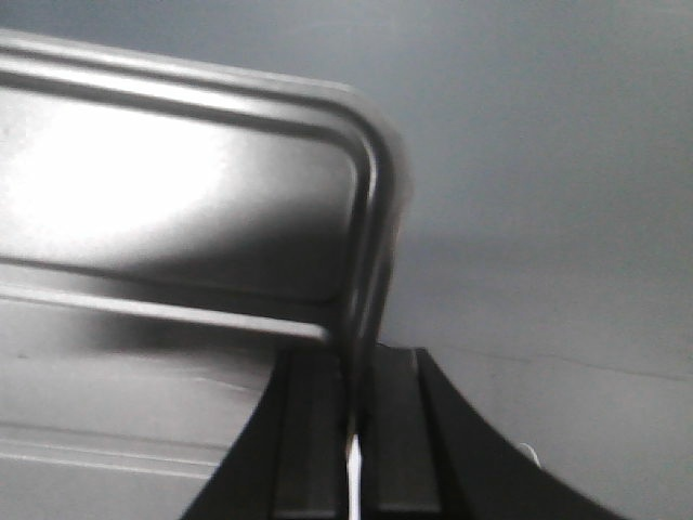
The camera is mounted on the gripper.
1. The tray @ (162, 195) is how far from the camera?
Roughly 115 mm
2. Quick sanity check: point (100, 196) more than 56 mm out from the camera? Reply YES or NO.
YES
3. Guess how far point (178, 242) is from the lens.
Roughly 118 mm
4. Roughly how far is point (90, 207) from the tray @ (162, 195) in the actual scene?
Roughly 16 mm
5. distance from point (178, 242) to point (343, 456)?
Roughly 60 mm
